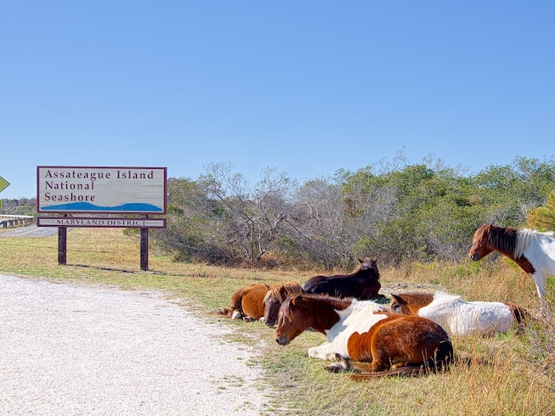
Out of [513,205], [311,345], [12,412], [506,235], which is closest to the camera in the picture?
[12,412]

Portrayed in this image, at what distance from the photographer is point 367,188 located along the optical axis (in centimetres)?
2590

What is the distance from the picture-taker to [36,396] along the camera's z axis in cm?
570

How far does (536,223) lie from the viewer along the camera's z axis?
13.1m

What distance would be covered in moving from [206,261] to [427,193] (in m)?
9.31

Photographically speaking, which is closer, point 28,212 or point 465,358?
point 465,358

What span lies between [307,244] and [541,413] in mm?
16877

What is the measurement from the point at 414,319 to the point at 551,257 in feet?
13.8

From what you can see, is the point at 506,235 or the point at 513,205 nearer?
the point at 506,235

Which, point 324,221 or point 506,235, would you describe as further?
point 324,221

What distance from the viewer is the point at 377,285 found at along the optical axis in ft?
39.5

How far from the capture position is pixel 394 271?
17076 millimetres

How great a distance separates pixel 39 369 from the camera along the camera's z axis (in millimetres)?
6670

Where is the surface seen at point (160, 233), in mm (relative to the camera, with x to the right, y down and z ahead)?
(-4732, 1053, 23642)

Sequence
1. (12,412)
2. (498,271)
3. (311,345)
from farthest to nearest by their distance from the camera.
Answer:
1. (498,271)
2. (311,345)
3. (12,412)

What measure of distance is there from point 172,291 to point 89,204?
23.3 ft

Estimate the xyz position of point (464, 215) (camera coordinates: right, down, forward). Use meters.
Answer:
(5.93, 0.23, 17.66)

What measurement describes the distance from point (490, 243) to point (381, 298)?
10.1ft

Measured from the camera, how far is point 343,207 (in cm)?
2217

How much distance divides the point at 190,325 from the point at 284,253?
1219 centimetres

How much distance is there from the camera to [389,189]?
22804mm

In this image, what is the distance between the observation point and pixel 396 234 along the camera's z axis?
19020 mm

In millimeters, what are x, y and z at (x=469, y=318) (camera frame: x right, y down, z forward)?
(2668, 1543, 7739)
